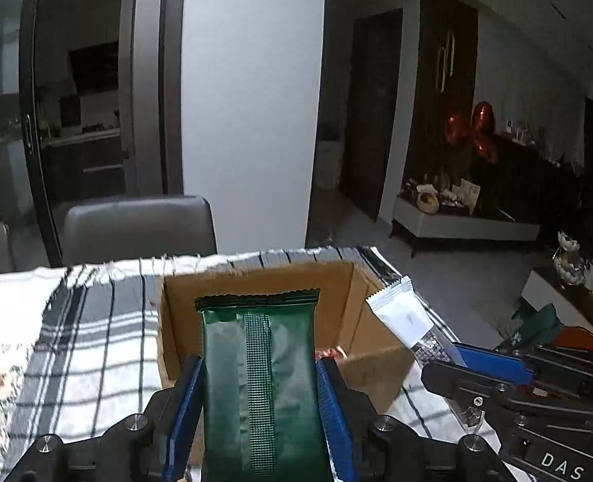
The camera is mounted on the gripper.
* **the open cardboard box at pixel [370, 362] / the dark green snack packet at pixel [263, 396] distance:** 16.2 cm.
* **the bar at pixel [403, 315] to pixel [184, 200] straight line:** 62.4 cm.
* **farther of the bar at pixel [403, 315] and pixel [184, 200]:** Pixel [184, 200].
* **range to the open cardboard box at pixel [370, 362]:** 24.3 cm.
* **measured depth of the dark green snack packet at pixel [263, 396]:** 10.6 cm.
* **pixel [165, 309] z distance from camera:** 28.3 cm.
